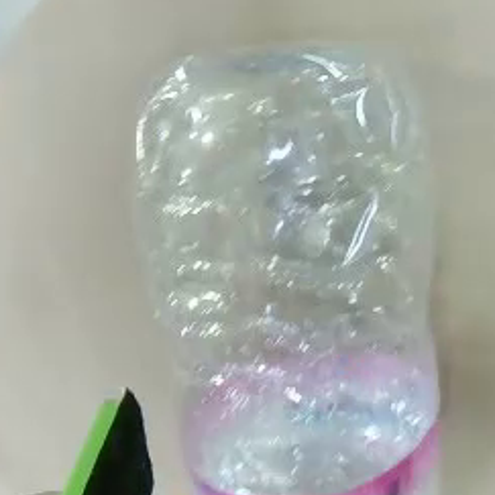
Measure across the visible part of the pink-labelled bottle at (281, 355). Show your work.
Real size: about 5.2 cm
Opposite edges: (173, 359), (434, 350)
Apparent size = sqrt((434 - 173)^2 + (359 - 350)^2) = 261 px
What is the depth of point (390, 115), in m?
0.124
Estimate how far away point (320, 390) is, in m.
0.133
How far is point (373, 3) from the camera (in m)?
0.150
